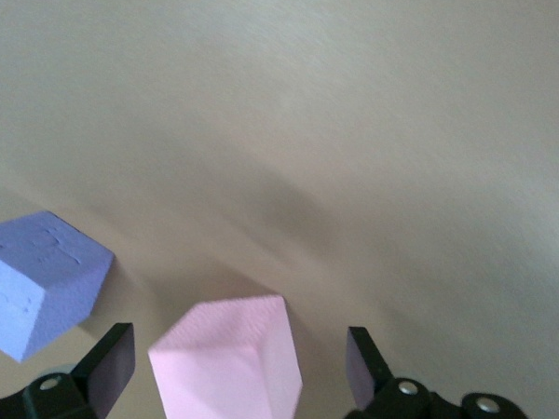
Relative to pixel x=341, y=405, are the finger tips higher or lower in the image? higher
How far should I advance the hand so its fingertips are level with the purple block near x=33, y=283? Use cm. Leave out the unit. 2.9
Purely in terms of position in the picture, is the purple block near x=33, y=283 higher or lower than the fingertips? higher
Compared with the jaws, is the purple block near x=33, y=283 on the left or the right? left
